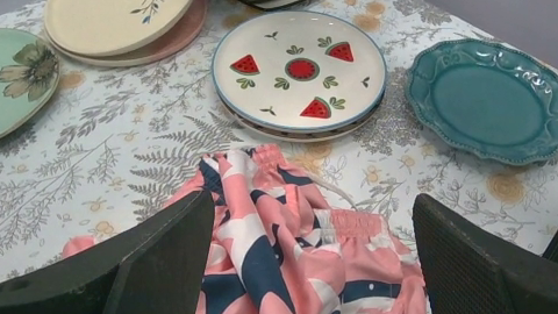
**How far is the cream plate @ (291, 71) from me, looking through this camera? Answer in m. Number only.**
0.549

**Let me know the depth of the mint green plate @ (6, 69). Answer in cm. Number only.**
53.3

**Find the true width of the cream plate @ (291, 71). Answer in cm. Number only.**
20.2

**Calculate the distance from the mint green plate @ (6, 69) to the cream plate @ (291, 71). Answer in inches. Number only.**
13.3

